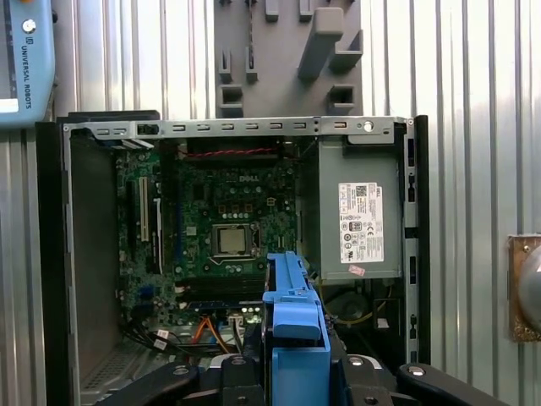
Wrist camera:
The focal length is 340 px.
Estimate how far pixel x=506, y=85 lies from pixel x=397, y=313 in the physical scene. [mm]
394 mm.

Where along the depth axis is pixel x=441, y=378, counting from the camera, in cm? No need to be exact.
10 cm.

